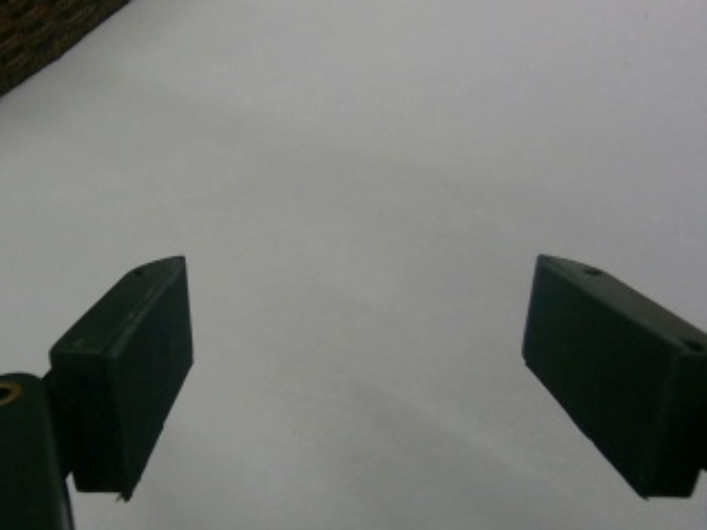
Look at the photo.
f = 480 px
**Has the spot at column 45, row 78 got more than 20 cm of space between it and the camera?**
yes

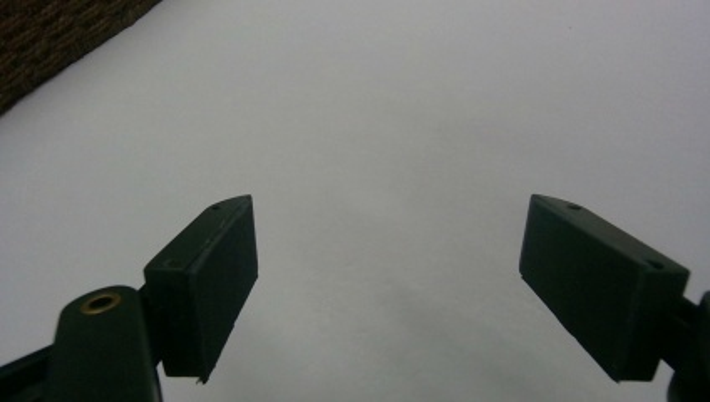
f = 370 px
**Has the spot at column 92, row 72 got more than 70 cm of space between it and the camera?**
no

